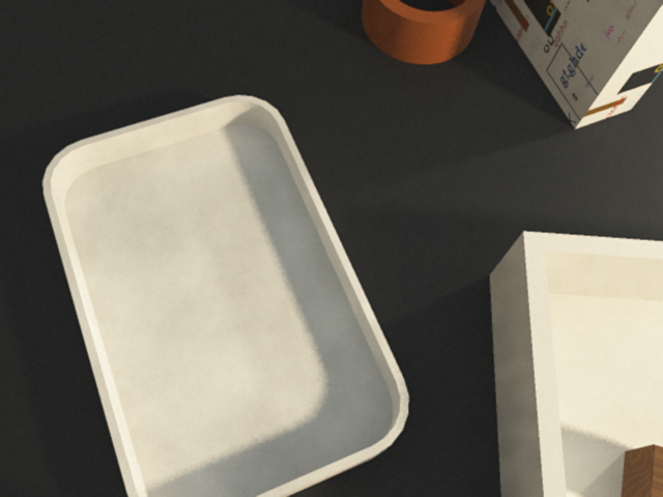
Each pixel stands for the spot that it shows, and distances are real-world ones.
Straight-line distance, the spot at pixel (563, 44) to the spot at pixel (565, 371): 10.1in.
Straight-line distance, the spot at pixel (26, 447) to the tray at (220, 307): 5.9in.
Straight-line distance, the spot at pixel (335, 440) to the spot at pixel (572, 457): 6.1in.
